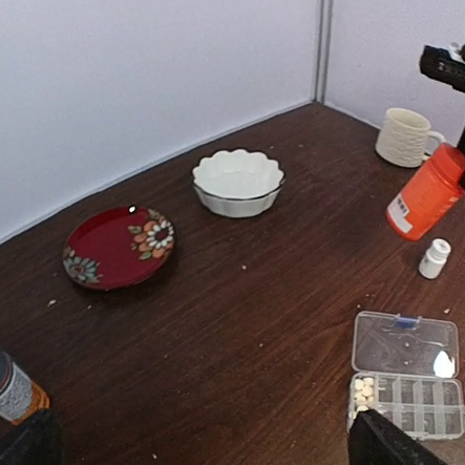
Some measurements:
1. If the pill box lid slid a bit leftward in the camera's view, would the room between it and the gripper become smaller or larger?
smaller
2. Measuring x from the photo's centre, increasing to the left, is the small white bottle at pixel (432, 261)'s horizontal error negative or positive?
negative
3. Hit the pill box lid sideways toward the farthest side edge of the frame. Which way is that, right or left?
left
